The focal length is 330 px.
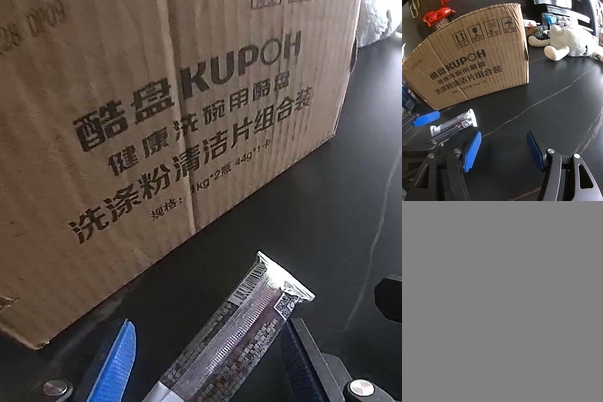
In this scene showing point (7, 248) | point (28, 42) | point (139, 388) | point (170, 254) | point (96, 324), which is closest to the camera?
point (28, 42)

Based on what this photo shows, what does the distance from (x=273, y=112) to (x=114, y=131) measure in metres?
0.082

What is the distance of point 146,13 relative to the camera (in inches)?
3.17

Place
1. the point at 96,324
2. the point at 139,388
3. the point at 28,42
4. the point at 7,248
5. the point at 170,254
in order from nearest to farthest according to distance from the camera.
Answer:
the point at 28,42
the point at 7,248
the point at 139,388
the point at 96,324
the point at 170,254

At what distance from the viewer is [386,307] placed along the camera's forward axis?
11.1 centimetres

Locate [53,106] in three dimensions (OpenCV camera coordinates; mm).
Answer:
(-39, -26, 80)

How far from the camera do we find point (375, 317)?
0.428ft

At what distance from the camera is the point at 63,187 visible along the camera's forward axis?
97mm

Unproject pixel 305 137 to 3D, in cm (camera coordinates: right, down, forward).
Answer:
(6.2, -3.9, 18.6)

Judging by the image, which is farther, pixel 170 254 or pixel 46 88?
pixel 170 254

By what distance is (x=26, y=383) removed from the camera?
0.405 feet

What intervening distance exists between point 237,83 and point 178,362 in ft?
0.364

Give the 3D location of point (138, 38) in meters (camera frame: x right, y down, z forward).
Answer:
(-0.018, -0.047, 0.084)

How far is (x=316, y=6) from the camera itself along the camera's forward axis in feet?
0.397

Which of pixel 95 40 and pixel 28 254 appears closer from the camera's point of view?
pixel 95 40

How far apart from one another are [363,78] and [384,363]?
0.272 m

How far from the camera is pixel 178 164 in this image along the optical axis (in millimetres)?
128

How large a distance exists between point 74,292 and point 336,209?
144 millimetres

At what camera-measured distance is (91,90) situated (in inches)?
3.34

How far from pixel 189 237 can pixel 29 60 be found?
119 mm

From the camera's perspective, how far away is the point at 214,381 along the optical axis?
0.108 m

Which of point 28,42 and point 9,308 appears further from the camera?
point 9,308

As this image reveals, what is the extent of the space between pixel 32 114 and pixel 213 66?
2.47 inches
